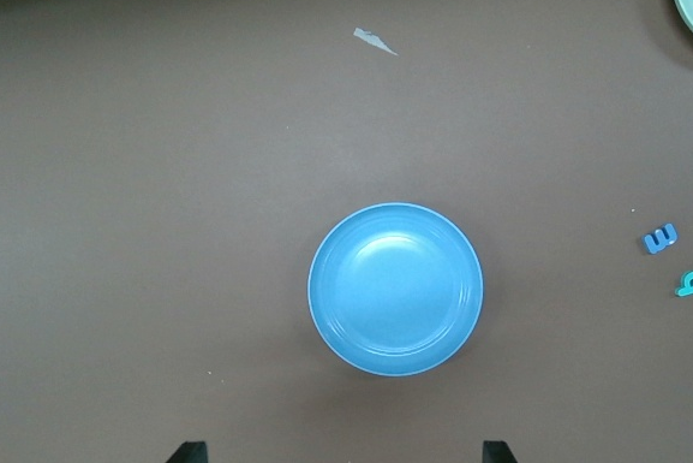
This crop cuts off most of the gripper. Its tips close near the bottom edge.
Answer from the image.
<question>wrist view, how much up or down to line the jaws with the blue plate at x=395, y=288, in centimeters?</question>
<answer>up by 1.5 cm</answer>
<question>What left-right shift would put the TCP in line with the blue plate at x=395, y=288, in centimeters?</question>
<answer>right by 3.3 cm</answer>
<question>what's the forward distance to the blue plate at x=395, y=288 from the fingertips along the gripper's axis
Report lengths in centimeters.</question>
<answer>roughly 38.3 cm</answer>
